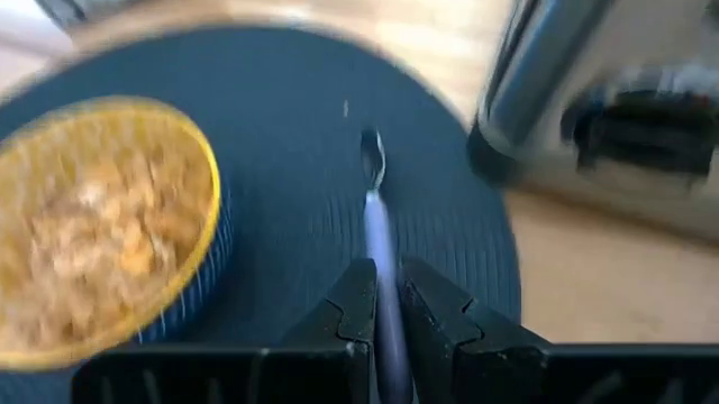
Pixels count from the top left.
Q: How far off is the metal spoon near column 390, row 354 from the hand's fingertips? Reply in plain English.
A: The metal spoon near column 390, row 354 is located 3.1 cm from the end effector's fingertips.
